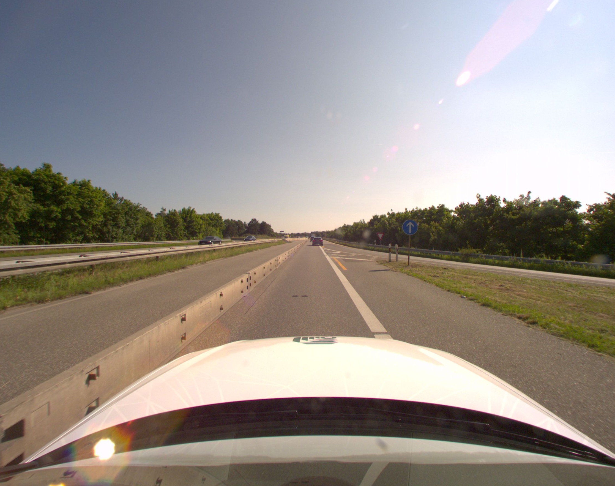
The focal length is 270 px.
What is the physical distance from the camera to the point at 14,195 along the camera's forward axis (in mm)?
21865

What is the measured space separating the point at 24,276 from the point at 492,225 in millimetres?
31915

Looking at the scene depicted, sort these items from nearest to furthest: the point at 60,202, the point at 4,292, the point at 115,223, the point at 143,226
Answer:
the point at 4,292 → the point at 60,202 → the point at 115,223 → the point at 143,226

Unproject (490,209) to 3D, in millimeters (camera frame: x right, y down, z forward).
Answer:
(19167, -3508, 27542)

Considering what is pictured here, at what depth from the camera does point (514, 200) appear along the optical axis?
25641mm

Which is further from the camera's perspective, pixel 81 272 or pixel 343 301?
pixel 81 272

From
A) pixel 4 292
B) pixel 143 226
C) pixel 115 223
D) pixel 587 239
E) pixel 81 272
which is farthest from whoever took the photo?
pixel 143 226

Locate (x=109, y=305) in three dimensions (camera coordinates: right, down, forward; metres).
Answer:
(-4.54, 1.40, 6.22)

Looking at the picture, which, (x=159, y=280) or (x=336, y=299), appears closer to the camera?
(x=336, y=299)

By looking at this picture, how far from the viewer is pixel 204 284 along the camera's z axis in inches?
345

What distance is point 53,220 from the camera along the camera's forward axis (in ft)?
101

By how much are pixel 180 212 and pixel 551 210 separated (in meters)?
64.0

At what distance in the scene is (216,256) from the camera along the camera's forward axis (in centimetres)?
1849

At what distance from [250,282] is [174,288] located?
2394 millimetres

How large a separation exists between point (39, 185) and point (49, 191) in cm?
86

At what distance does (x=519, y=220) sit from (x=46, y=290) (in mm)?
30103

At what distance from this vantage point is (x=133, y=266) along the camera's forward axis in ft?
36.9

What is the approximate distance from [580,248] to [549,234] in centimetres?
570

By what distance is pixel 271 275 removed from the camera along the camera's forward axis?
409 inches

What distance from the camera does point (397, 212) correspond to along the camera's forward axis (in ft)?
150

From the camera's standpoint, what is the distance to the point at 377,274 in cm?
1023

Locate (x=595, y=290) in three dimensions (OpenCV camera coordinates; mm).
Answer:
(8048, 1301, 7392)

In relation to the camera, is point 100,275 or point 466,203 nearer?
point 100,275
